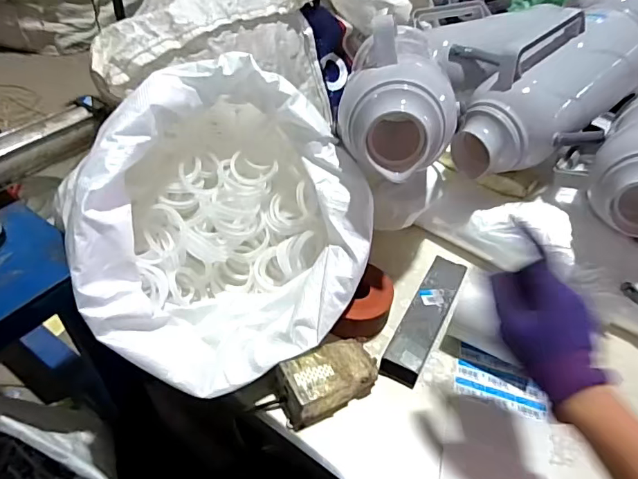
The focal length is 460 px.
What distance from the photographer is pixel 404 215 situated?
65.8cm

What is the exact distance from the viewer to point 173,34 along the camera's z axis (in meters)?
0.64

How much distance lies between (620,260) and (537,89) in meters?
0.26

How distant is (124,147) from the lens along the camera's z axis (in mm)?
504

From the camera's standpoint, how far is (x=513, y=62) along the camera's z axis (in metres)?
0.61

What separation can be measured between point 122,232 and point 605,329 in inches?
24.64

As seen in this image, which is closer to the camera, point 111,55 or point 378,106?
point 378,106

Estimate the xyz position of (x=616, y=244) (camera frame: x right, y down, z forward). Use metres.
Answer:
(0.399, 0.007, 0.622)

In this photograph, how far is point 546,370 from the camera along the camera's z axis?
38.9 cm

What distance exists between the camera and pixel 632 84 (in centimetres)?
72.3

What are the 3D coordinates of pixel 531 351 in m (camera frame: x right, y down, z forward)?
(0.181, 0.095, 0.395)

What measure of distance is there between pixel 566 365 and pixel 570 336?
2.4cm

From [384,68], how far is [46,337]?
3.194 ft

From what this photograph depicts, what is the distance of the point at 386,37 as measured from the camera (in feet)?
1.72

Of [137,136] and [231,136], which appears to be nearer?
[137,136]

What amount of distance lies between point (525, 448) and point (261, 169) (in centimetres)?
46.4

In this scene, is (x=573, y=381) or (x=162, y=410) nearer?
(x=573, y=381)

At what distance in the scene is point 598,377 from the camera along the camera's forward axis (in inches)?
15.39

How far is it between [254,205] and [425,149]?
244 mm

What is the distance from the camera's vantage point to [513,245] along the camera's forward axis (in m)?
0.65

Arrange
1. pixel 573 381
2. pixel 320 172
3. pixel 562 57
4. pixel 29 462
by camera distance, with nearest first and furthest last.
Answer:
pixel 573 381, pixel 320 172, pixel 562 57, pixel 29 462

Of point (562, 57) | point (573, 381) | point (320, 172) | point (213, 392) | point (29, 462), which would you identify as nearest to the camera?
point (573, 381)

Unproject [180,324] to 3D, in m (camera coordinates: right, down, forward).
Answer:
(-0.166, 0.102, 0.555)
